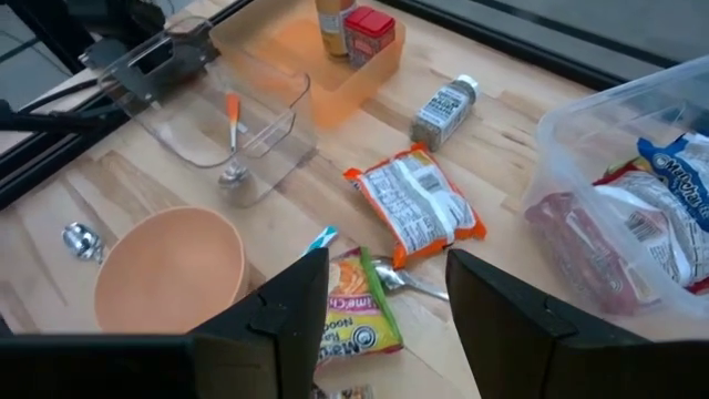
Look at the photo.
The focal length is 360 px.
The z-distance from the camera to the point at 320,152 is fifty centimetres.
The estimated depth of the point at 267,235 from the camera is forty-four centimetres.
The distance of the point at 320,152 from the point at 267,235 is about fourteen centimetres.
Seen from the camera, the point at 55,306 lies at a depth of forty-two centimetres.
